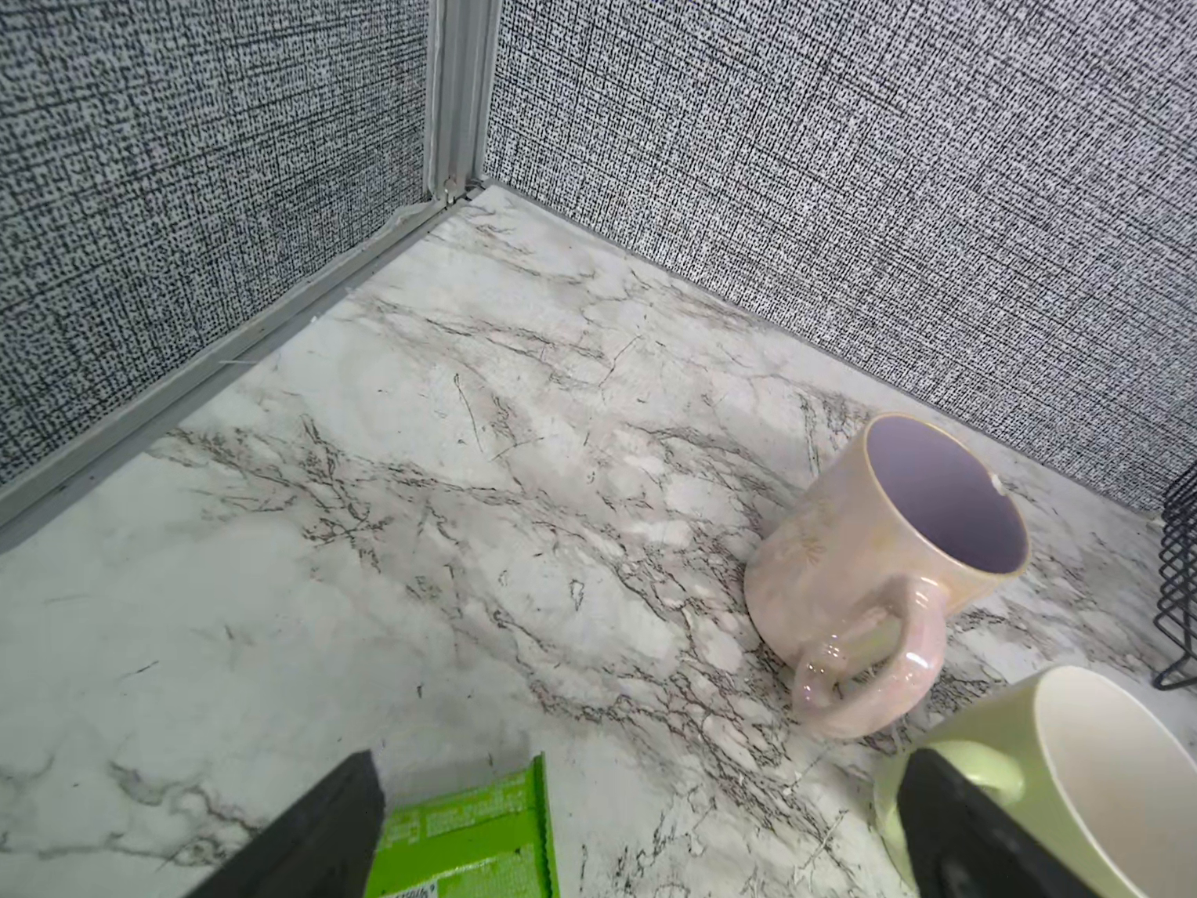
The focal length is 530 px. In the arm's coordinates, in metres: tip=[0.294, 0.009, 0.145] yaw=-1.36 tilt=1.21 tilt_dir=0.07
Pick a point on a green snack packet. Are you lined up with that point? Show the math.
Green snack packet: at (468, 847)
Where the gripper would land if lowered straight down: (510, 883)
Error right in the picture ≈ -0.017 m
Error up in the picture ≈ 0.009 m
Picture right, in the arm's axes = (cos(yaw), sin(yaw)) = (cos(-1.36), sin(-1.36)) = (0.209, -0.978)
Picture up, in the arm's axes = (-sin(yaw), cos(yaw)) = (0.978, 0.209)
Move = error right × picture right + error up × picture up = -0.017 × (0.209, -0.978) + 0.009 × (0.978, 0.209) = (0.005, 0.019) m
Target = tip + move = (0.294, 0.009) + (0.005, 0.019) = (0.299, 0.028) m
Length of the move = √(0.005² + 0.019²) = 0.01965 m
Lined up (within 0.02 m)? 0.01965 < 0.02, so yes
